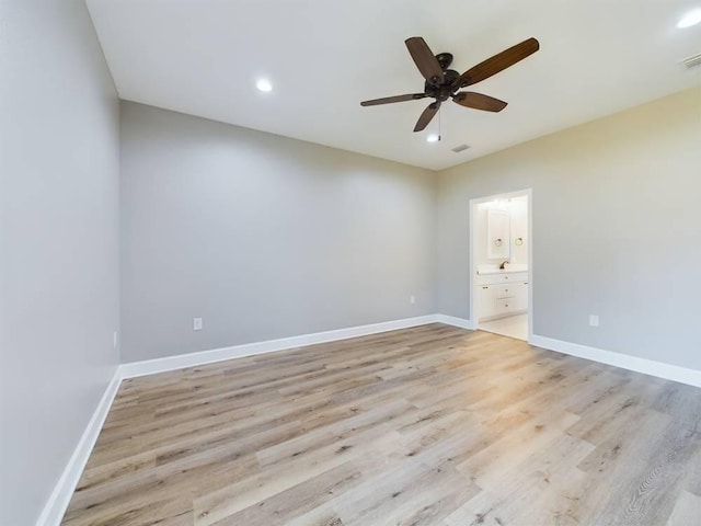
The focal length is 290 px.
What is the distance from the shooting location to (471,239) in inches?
179

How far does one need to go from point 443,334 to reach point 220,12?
4.23 m

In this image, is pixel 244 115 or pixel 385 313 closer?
pixel 244 115

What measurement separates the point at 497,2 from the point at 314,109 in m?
1.76

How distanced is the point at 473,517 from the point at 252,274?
2.92 metres

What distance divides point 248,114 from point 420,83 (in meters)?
1.79

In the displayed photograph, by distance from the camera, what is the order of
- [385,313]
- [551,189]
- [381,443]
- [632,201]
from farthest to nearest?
[385,313] → [551,189] → [632,201] → [381,443]

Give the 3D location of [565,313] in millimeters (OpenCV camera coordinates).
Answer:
(2611, 618, 3459)

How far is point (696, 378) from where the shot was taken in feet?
8.41

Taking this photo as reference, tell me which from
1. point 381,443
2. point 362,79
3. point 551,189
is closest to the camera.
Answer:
point 381,443

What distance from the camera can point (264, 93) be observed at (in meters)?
2.68

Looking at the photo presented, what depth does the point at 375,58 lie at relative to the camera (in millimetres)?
2213

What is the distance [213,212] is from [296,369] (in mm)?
1945

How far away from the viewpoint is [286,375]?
9.25 ft

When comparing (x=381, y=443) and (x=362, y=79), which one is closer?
(x=381, y=443)

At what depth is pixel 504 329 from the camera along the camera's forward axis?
15.1ft

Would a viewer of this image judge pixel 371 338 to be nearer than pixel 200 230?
No

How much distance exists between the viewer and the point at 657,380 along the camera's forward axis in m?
2.67

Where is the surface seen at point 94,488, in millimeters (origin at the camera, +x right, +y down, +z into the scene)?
(-1288, 1134, 1437)

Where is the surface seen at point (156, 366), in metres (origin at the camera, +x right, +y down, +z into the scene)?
(-1.97, 1.05, 2.89)

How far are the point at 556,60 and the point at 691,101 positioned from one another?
5.00 feet

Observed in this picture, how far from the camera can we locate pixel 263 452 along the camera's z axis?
1.71m

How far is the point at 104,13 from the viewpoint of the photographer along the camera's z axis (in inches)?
71.9
